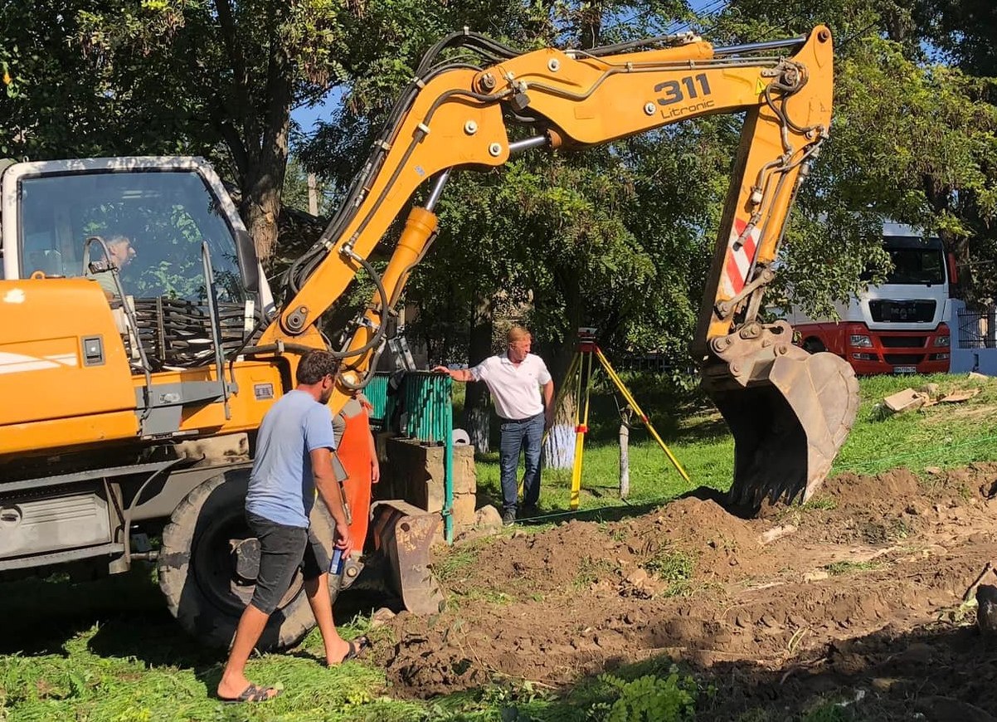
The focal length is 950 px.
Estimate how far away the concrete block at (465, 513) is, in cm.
891.4
